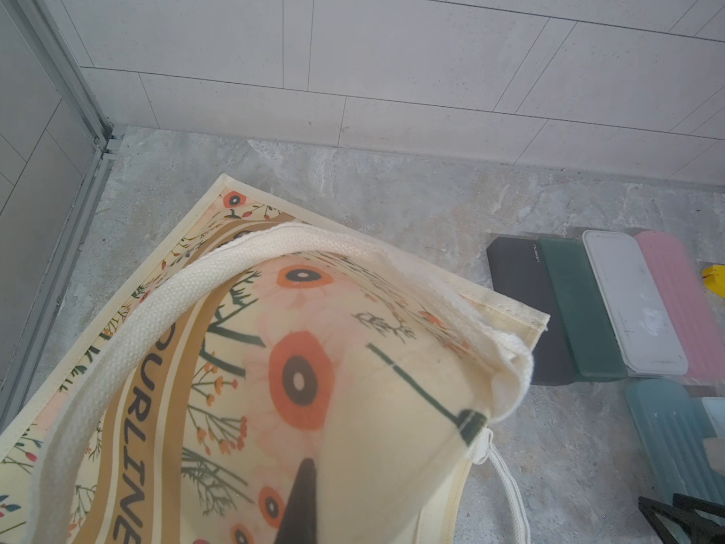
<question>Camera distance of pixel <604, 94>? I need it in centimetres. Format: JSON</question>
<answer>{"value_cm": 53.2}</answer>
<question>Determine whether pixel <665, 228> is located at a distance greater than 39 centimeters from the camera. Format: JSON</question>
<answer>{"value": true}</answer>
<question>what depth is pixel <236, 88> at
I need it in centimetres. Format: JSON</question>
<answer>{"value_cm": 45.9}</answer>
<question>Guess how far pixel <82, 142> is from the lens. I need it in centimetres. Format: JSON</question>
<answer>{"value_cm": 45.3}</answer>
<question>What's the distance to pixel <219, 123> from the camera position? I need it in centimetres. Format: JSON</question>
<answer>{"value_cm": 49.9}</answer>
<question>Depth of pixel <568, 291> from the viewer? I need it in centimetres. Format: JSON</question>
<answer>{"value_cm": 47.3}</answer>
